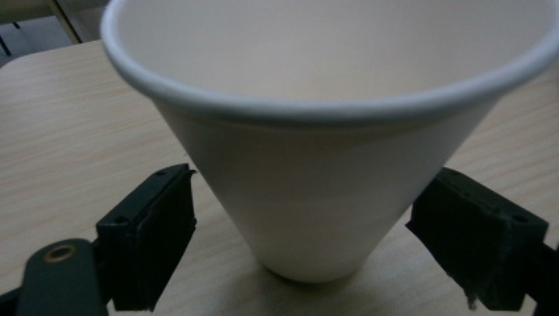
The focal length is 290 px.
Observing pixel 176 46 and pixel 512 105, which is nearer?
pixel 176 46

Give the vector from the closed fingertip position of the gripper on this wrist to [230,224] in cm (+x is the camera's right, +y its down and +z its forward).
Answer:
(-3.5, 2.6, 3.3)

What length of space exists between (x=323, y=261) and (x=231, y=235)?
0.063 metres

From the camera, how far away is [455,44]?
0.242ft

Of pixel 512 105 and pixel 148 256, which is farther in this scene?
pixel 512 105

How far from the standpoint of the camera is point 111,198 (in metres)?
0.162

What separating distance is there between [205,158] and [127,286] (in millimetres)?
40

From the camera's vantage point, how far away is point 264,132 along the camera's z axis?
1.53 inches

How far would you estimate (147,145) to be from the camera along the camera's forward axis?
0.188m

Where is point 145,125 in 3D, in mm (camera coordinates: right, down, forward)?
(-95, -23, 202)

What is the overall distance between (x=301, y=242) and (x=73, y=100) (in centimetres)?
23.8

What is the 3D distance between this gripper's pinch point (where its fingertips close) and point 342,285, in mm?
52

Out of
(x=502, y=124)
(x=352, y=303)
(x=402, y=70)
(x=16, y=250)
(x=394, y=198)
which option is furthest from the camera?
(x=502, y=124)

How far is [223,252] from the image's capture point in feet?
0.449

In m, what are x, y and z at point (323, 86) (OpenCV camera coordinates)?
(0.017, -0.029, 0.113)

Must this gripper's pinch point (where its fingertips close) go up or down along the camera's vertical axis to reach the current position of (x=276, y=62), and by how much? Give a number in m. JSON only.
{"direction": "up", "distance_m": 0.043}

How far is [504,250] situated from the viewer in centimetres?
6.2

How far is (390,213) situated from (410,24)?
58 millimetres

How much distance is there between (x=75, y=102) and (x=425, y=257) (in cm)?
26.4

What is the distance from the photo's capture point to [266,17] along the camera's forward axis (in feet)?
0.315

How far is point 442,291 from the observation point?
0.392 feet

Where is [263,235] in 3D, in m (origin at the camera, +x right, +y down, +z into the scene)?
(-0.005, 0.021, 0.080)

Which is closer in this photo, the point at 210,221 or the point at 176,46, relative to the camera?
the point at 176,46

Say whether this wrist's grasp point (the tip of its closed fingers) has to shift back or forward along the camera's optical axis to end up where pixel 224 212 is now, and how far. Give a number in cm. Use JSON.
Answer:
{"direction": "forward", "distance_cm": 3.8}

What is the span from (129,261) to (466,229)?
0.082m

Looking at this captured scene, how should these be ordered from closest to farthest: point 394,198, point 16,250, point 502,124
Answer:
point 394,198, point 16,250, point 502,124

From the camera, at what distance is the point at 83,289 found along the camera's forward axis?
0.166 ft
